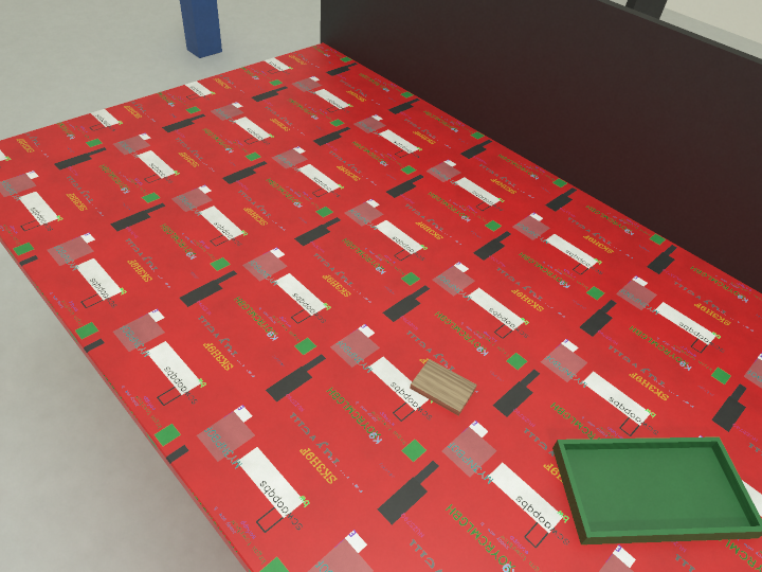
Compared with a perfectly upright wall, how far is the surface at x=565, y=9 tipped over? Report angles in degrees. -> 0 degrees
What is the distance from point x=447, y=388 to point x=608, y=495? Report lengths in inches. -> 9.2 inches
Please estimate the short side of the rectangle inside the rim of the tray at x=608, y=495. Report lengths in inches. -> 4.3 inches
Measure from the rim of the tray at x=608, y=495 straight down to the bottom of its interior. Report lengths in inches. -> 0.6 inches
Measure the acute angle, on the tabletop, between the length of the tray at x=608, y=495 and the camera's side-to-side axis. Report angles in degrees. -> 4 degrees
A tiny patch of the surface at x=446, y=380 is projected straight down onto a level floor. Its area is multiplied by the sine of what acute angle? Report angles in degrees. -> 90 degrees
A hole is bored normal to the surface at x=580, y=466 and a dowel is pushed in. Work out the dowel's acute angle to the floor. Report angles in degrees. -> 90 degrees
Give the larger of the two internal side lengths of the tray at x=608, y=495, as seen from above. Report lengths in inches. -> 8.2 inches
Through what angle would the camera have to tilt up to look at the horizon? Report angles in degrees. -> 45 degrees
